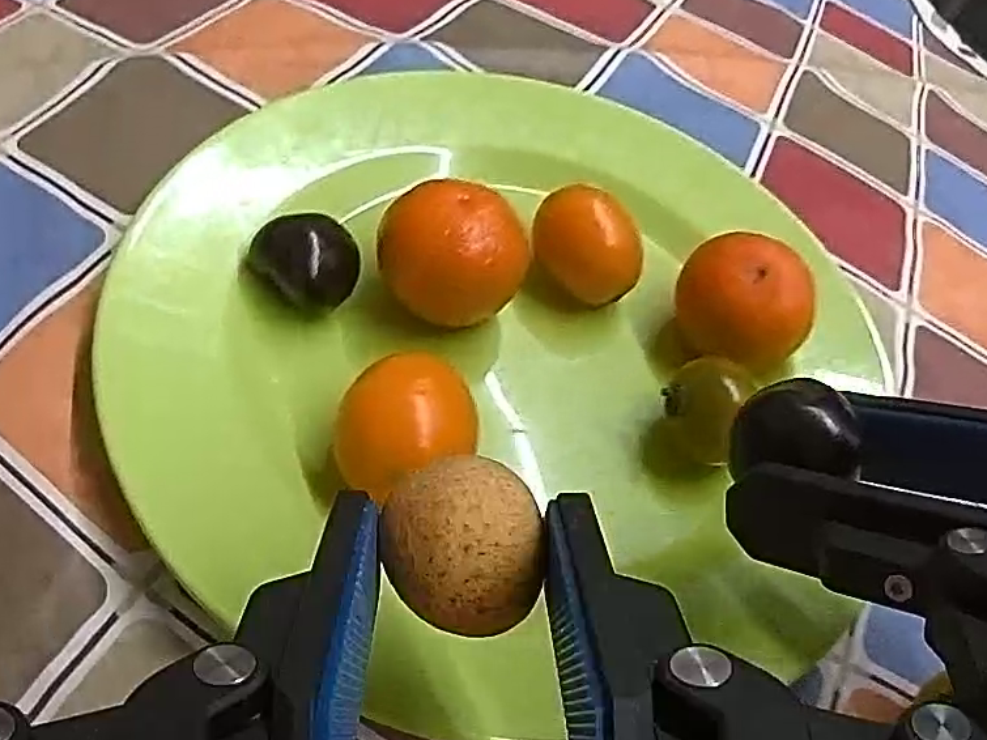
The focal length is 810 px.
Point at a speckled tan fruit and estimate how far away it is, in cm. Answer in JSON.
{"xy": [466, 540], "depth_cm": 11.0}
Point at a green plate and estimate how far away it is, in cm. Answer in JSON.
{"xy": [208, 263], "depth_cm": 20.5}
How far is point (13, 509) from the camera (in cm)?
16.5
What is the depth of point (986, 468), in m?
0.129
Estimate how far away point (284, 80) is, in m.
0.292
